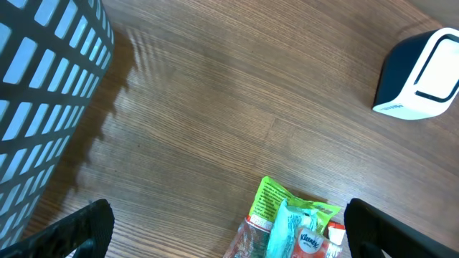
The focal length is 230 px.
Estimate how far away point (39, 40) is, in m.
0.14
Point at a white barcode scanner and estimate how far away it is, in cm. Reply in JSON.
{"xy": [423, 75], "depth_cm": 31.8}
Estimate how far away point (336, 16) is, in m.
0.37
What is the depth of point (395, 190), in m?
0.41
